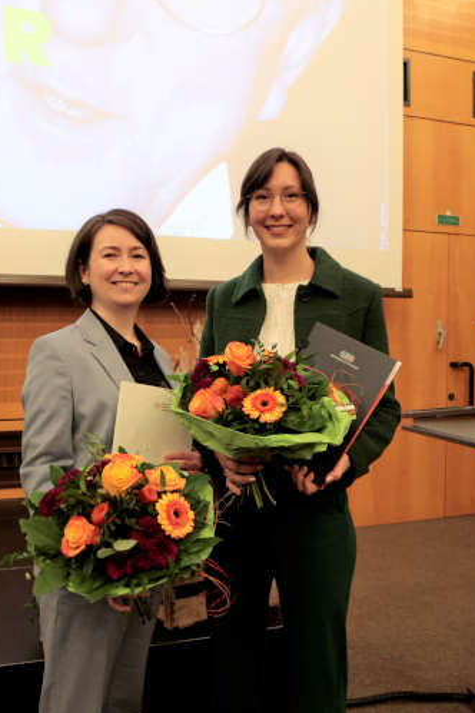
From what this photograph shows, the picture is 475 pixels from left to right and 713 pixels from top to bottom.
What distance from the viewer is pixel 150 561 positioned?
981 millimetres

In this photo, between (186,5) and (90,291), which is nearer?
(90,291)

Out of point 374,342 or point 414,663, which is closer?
point 374,342

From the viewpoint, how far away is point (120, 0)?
11.6 ft

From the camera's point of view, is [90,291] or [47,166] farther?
[47,166]

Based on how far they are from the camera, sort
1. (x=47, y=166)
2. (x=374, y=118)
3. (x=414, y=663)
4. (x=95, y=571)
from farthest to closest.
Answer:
(x=374, y=118)
(x=47, y=166)
(x=414, y=663)
(x=95, y=571)

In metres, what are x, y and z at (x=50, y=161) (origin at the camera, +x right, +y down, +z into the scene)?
(-0.99, -1.03, 3.41)

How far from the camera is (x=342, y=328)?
4.66 feet

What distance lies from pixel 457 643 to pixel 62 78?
3351 mm

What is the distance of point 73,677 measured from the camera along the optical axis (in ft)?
3.78

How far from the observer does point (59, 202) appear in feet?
11.3

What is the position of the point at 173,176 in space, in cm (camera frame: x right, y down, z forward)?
(-36, -101, 367)

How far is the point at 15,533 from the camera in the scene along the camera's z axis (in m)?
2.78

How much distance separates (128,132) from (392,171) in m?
1.74

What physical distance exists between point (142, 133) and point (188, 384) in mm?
2770

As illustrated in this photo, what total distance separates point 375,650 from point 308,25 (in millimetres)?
3471

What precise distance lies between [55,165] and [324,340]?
102 inches

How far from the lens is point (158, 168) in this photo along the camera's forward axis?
143 inches

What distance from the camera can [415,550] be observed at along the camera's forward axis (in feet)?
13.0

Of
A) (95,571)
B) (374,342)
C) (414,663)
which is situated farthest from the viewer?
(414,663)

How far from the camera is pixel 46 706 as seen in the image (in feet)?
3.86

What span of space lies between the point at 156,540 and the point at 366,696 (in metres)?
1.64

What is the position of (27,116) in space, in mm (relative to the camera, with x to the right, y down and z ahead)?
(-1092, -1239, 3353)
